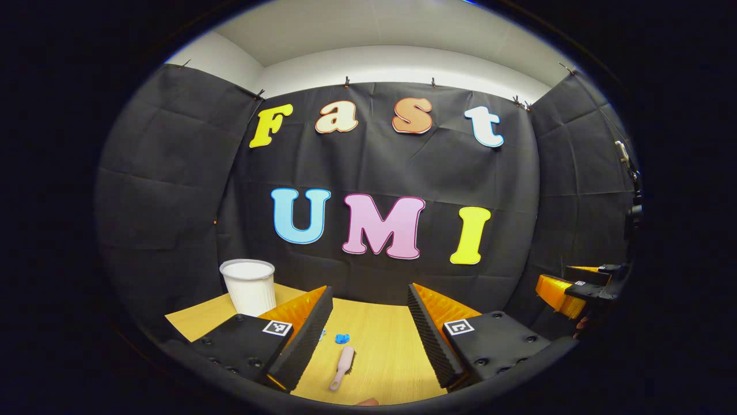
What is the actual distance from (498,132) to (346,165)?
815 millimetres

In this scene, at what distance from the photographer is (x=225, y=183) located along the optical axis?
947 mm

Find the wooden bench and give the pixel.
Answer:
(380, 357)

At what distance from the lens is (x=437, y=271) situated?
78.9cm

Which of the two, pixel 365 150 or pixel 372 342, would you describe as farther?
pixel 365 150

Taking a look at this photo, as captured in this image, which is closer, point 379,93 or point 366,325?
point 366,325

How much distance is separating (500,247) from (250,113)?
1877 millimetres

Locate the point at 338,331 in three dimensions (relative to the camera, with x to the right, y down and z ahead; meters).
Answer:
(-0.112, 0.535, 0.566)

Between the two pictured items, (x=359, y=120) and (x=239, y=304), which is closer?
(x=239, y=304)

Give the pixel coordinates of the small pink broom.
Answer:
[342,367]

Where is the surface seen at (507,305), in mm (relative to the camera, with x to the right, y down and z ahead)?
(763, 586, 654)

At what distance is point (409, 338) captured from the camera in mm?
527

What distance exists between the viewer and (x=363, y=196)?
2.802ft

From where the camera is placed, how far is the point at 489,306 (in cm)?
70.4

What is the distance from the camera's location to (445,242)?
78.1 cm

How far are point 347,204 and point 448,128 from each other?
0.67m

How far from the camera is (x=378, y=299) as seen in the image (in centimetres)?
85.1

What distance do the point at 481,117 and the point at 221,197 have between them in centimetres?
162.2

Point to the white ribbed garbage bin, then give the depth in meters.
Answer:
[249, 286], 0.501 meters

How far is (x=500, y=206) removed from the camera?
695 mm
